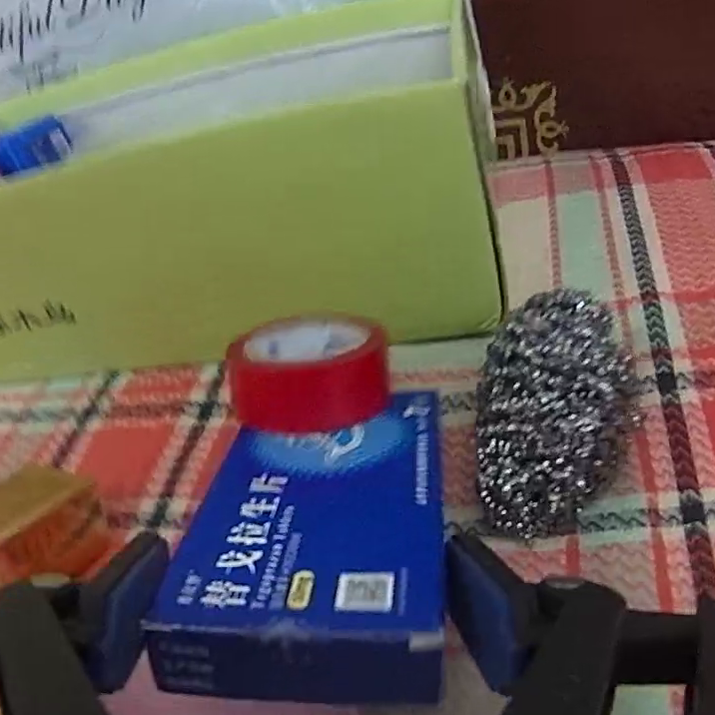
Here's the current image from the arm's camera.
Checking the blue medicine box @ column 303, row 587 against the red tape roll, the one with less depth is the blue medicine box.
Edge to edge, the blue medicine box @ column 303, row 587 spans 46 mm.
